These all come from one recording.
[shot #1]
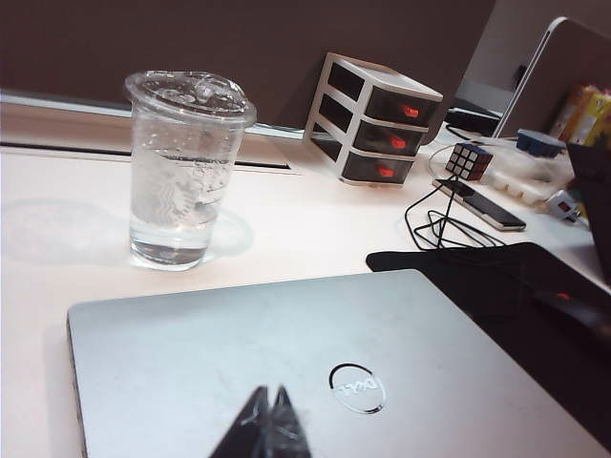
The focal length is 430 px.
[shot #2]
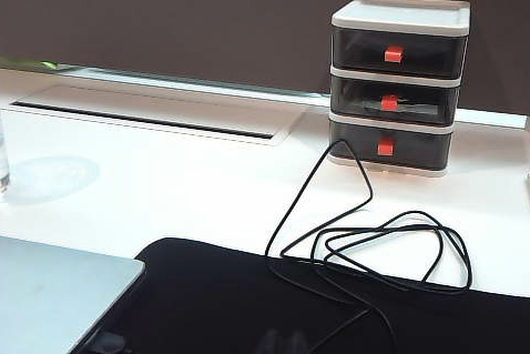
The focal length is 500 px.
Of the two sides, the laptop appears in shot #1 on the left.
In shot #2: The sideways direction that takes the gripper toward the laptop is left.
